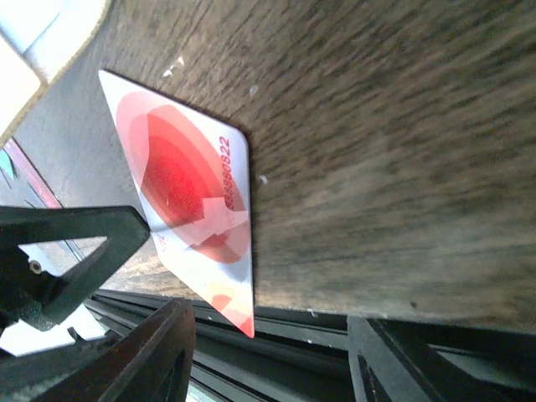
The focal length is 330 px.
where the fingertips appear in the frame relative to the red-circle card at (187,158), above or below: Below
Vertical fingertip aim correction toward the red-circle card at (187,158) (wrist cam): Up
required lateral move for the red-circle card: Left
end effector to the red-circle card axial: 8mm
